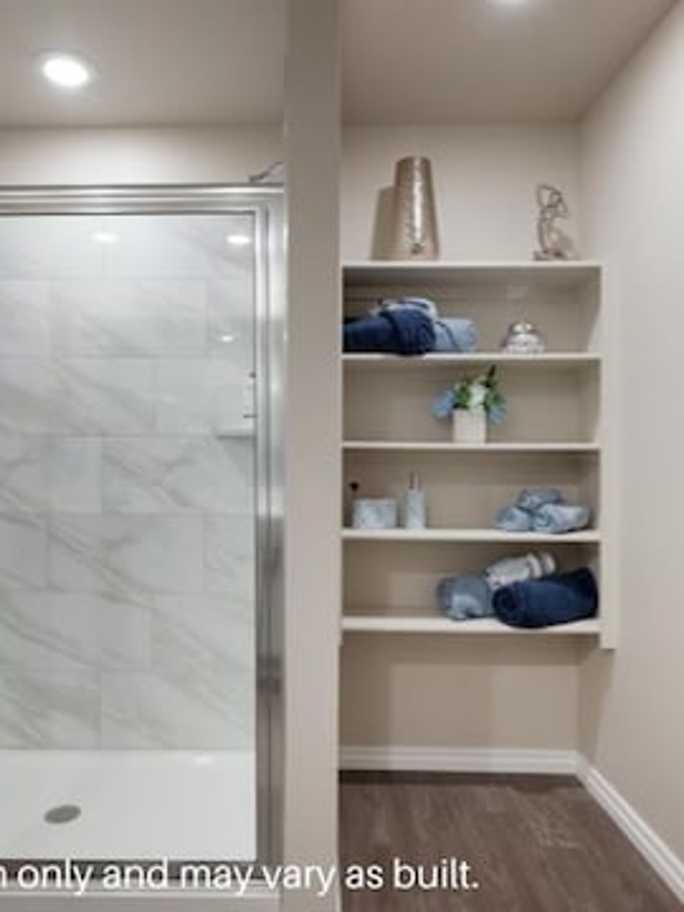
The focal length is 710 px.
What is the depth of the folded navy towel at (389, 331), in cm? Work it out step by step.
Edges: (342, 331), (435, 332)
Physical size ~ 31.8 cm
Size in pixels = sqrt((435 - 342)**2 + (332 - 331)**2) = 93 px
Distance = focal length * physical size / size in pixels = 710 * 31.8 / 93 = 242.8 cm
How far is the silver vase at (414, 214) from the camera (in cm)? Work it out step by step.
Edges: (414, 155), (414, 260)
Physical size ~ 38.0 cm
Size in pixels = 260 - 155 = 105 px
Distance = focal length * physical size / size in pixels = 710 * 38.0 / 105 = 257.0 cm
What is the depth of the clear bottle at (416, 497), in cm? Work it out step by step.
Edges: (414, 472), (416, 530)
Physical size ~ 21.5 cm
Size in pixels = sqrt((416 - 414)**2 + (530 - 472)**2) = 58 px
Distance = focal length * physical size / size in pixels = 710 * 21.5 / 58 = 263.2 cm
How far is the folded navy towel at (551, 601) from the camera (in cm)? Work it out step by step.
Edges: (492, 612), (599, 591)
Physical size ~ 37.4 cm
Size in pixels = sqrt((599 - 492)**2 + (612 - 591)**2) = 109 px
Distance = focal length * physical size / size in pixels = 710 * 37.4 / 109 = 243.6 cm
